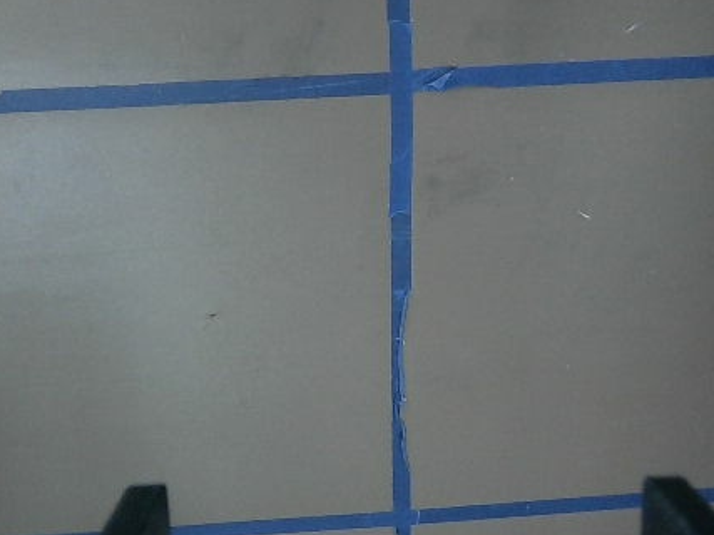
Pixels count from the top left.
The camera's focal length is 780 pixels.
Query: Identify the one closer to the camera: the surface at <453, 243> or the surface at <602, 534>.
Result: The surface at <453, 243>.
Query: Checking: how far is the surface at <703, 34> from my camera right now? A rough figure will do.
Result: About 339 millimetres.
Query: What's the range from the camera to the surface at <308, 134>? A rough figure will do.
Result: About 344 millimetres.
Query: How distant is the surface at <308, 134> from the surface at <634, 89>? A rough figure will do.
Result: About 148 millimetres.
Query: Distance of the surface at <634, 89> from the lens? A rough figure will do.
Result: About 347 millimetres.
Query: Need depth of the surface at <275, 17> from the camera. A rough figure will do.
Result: About 322 millimetres.
